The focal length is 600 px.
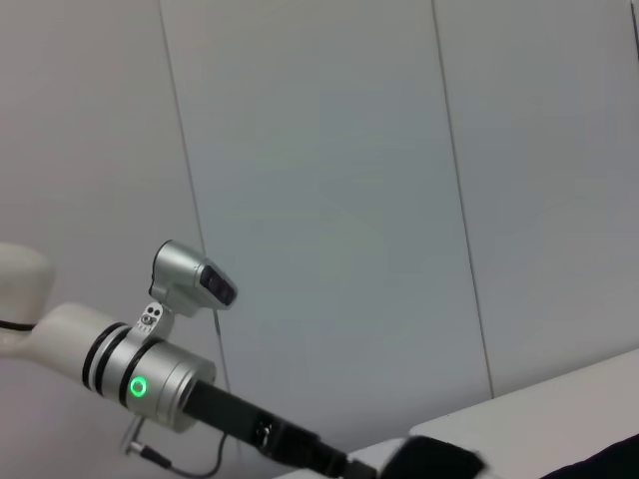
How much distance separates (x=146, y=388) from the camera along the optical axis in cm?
45.3

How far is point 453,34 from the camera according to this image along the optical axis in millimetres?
893

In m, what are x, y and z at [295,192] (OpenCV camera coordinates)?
(-0.041, -0.067, 0.814)

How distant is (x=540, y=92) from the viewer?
0.945 metres

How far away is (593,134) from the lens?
981 mm

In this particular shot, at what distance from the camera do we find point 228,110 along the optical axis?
2.558 feet

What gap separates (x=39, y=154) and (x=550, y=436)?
688mm

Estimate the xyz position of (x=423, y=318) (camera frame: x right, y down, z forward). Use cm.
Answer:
(14.4, 11.3, 88.5)

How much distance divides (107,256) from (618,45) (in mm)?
854

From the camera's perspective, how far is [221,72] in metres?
0.775

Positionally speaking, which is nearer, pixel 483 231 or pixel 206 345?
pixel 206 345

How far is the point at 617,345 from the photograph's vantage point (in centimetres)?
101.0

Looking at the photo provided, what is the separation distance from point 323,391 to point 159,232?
12.23 inches

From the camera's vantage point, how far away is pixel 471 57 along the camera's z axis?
2.965ft

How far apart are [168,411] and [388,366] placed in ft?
1.538

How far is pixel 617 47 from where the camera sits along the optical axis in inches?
39.11

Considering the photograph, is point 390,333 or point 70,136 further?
point 390,333

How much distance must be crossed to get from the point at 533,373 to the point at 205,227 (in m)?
0.560

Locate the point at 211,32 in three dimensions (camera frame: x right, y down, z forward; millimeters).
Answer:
(-145, -265, 770)

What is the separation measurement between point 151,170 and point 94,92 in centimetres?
11.0

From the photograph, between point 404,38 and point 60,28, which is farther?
point 404,38
